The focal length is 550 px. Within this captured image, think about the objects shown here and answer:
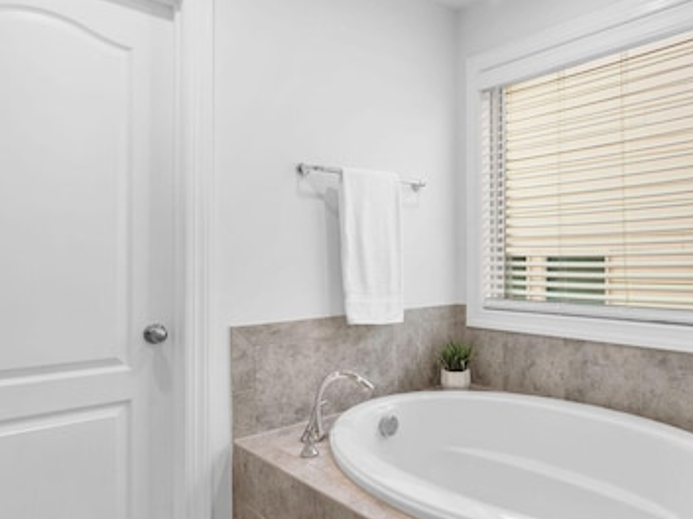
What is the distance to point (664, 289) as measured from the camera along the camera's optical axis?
191 centimetres

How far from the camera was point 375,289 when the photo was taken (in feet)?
7.37

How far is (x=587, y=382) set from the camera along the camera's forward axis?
2.08 meters

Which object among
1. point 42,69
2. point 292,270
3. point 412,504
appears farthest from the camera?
point 292,270

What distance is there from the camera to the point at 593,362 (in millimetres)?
2069

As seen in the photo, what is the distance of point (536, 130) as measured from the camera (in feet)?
8.09

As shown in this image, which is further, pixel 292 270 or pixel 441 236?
pixel 441 236

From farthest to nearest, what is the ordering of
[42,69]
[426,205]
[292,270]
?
[426,205]
[292,270]
[42,69]

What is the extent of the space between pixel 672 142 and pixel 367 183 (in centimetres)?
117

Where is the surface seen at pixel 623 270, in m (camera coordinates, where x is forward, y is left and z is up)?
(2.06, -1.11, -0.04)

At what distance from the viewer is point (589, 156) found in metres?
2.23

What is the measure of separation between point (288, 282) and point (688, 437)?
1512mm

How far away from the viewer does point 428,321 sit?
258 cm

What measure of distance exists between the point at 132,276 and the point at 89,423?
18.7 inches

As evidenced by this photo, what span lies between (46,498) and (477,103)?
2282 millimetres

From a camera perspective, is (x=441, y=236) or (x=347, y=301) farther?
(x=441, y=236)

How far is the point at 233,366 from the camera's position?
199 centimetres

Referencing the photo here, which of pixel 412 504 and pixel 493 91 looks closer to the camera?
pixel 412 504

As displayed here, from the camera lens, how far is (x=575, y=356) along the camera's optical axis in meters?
2.14

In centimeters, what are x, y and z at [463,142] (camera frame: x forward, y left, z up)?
(272, -59, 57)

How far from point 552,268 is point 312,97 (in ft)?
4.05

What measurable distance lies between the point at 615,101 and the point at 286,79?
1284 millimetres

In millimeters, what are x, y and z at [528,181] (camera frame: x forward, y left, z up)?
(2495, -855, 357)
